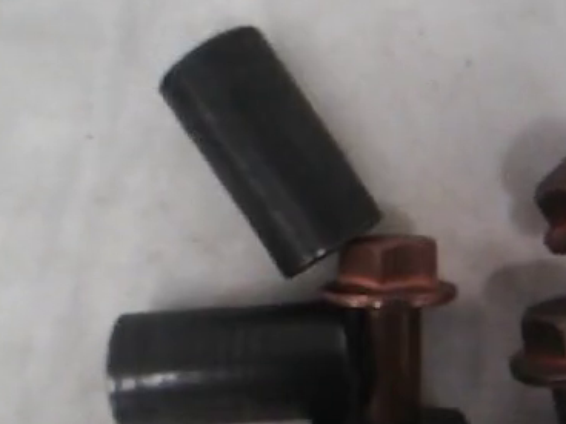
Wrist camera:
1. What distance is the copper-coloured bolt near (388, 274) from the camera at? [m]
0.101 metres.
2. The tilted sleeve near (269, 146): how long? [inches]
1.3 inches.
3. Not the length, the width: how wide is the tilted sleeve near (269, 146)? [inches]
0.6 inches.
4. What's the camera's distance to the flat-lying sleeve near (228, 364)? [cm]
10.1 centimetres.
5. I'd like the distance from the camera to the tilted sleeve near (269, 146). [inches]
3.9 inches.
